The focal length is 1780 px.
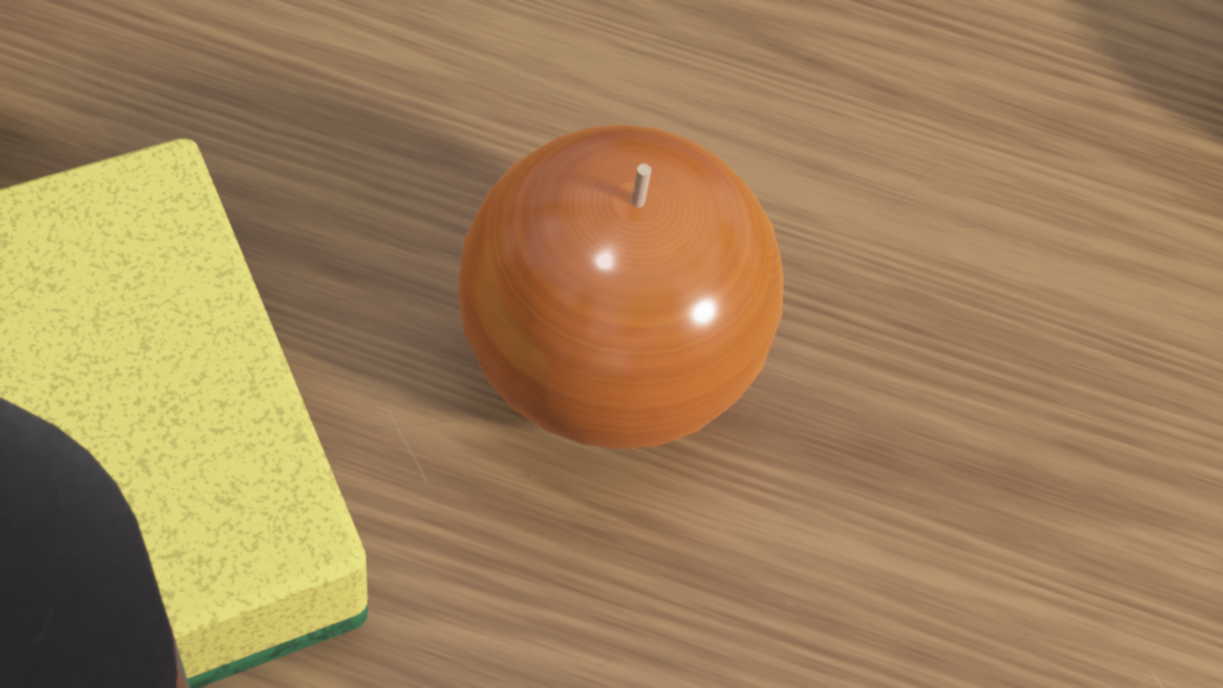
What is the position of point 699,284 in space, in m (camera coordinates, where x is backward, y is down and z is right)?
(-0.326, -0.011, 0.016)

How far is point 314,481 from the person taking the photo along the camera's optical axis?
324 millimetres

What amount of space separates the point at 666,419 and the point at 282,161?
11.7 centimetres

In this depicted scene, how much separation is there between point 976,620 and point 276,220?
17.1 centimetres

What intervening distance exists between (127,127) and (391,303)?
7.4 cm

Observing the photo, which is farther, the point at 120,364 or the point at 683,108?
the point at 683,108

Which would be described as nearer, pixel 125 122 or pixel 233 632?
pixel 233 632

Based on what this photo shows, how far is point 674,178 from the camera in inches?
13.10

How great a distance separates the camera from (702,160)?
0.34 m

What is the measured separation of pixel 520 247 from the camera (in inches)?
12.94

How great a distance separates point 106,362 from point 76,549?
0.513 feet

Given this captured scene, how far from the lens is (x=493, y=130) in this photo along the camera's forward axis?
40.6 cm

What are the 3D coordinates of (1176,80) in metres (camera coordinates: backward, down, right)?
(-0.435, -0.064, 0.138)

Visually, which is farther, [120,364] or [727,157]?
[727,157]

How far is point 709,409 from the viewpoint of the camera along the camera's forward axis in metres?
0.34

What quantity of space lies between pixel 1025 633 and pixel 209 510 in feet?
0.53

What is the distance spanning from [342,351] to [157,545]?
0.235 ft

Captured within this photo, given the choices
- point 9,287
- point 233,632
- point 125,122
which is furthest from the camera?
point 125,122

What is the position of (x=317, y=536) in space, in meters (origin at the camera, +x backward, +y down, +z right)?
(-0.319, 0.035, -0.053)

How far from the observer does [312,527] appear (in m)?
0.32

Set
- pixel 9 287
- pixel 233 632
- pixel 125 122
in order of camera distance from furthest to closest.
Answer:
pixel 125 122 → pixel 9 287 → pixel 233 632

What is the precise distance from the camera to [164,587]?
1.021 ft

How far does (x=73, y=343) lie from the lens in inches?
13.13
